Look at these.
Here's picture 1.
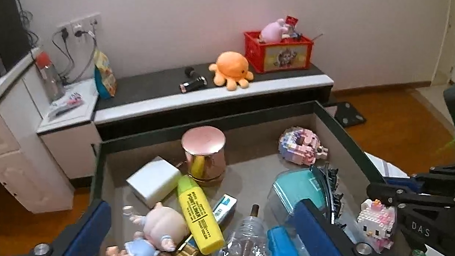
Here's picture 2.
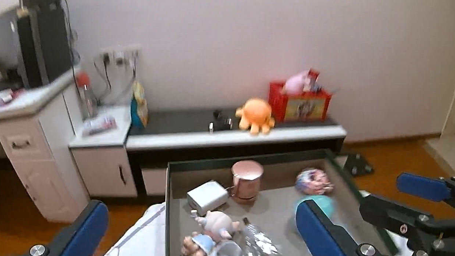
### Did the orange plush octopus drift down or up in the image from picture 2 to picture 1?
up

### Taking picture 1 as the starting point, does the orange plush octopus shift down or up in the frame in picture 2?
down

